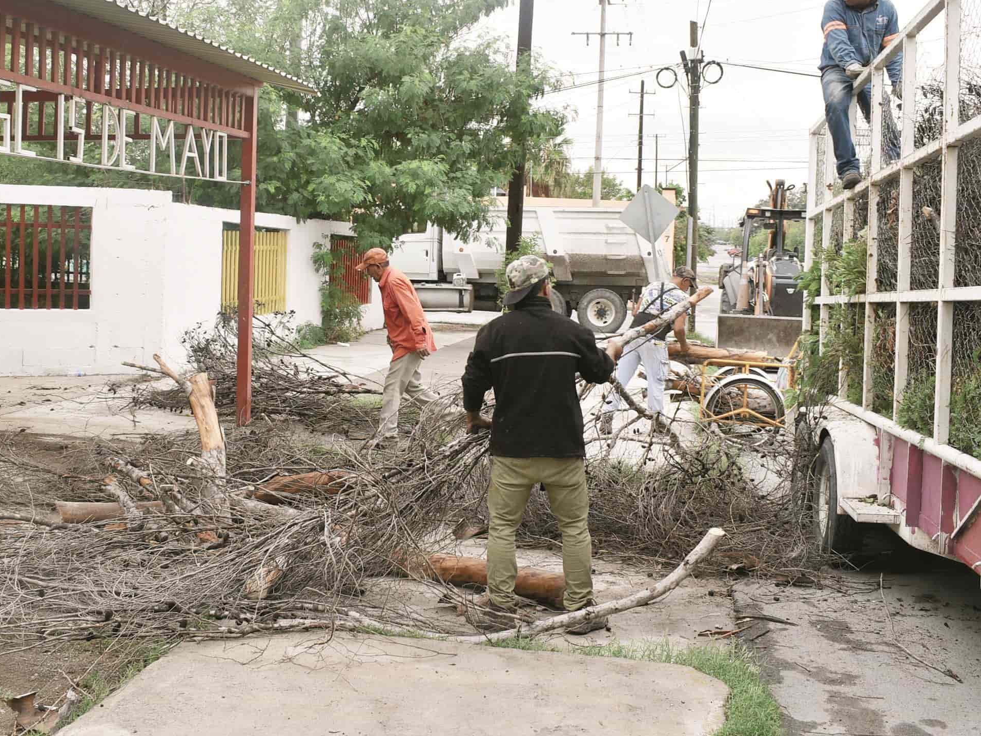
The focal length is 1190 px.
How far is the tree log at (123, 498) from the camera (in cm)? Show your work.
Opposite edges: (108, 476), (141, 530)
Physical size ≈ 32.9 cm
Apparent size = sqrt((141 - 108)^2 + (530 - 476)^2) = 63 px
Distance = focal length * physical size / apparent size = 1190 * 32.9 / 63 = 621.4 cm
